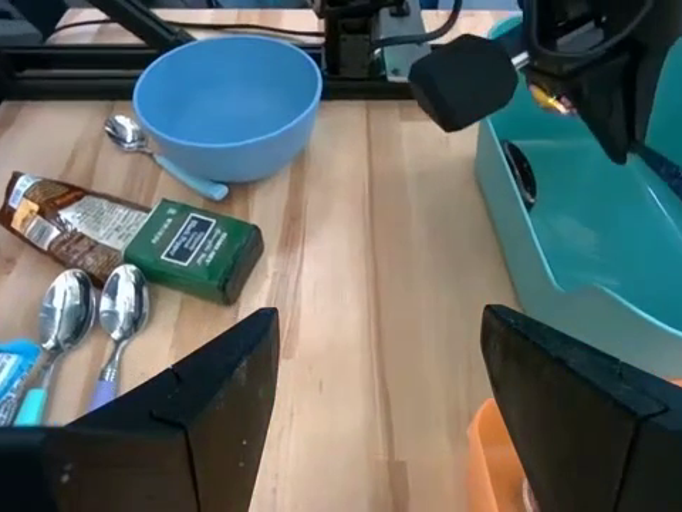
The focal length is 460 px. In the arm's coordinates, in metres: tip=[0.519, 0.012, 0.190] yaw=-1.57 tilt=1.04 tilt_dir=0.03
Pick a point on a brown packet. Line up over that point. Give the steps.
Brown packet: at (76, 222)
Going straight down, the gripper lands at: (379, 502)
Gap right in the image ≈ -0.227 m
Gap up in the image ≈ 0.187 m
Image right, in the arm's axes = (cos(yaw), sin(yaw)) = (cos(-1.57), sin(-1.57)) = (0.001, -1.000)
Image up, in the arm's axes = (-sin(yaw), cos(yaw)) = (1.000, 0.001)
Move = gap right × image right + gap up × image up = -0.227 × (0.001, -1.000) + 0.187 × (1.000, 0.001) = (0.187, 0.227) m
Goal = tip + move = (0.519, 0.012) + (0.187, 0.227) = (0.706, 0.239) m
Length of the move = √(0.187² + 0.227²) = 0.294 m
Already lined up (within 0.02 m)? 0.294 ≥ 0.02, so no
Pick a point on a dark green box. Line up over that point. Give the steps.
Dark green box: at (196, 249)
Going straight down, the gripper lands at: (379, 502)
Gap right in the image ≈ -0.123 m
Gap up in the image ≈ 0.153 m
Image right, in the arm's axes = (cos(yaw), sin(yaw)) = (cos(-1.57), sin(-1.57)) = (0.001, -1.000)
Image up, in the arm's axes = (-sin(yaw), cos(yaw)) = (1.000, 0.001)
Move = gap right × image right + gap up × image up = -0.123 × (0.001, -1.000) + 0.153 × (1.000, 0.001) = (0.153, 0.123) m
Goal = tip + move = (0.519, 0.012) + (0.153, 0.123) = (0.672, 0.135) m
Length of the move = √(0.153² + 0.123²) = 0.196 m
Already lined up (within 0.02 m)? 0.196 ≥ 0.02, so no
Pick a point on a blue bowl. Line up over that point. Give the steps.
Blue bowl: at (228, 91)
Going straight down, the gripper lands at: (379, 502)
Gap right in the image ≈ -0.128 m
Gap up in the image ≈ 0.331 m
Image right, in the arm's axes = (cos(yaw), sin(yaw)) = (cos(-1.57), sin(-1.57)) = (0.001, -1.000)
Image up, in the arm's axes = (-sin(yaw), cos(yaw)) = (1.000, 0.001)
Move = gap right × image right + gap up × image up = -0.128 × (0.001, -1.000) + 0.331 × (1.000, 0.001) = (0.331, 0.128) m
Goal = tip + move = (0.519, 0.012) + (0.331, 0.128) = (0.850, 0.140) m
Length of the move = √(0.331² + 0.128²) = 0.355 m
Already lined up (within 0.02 m)? 0.355 ≥ 0.02, so no
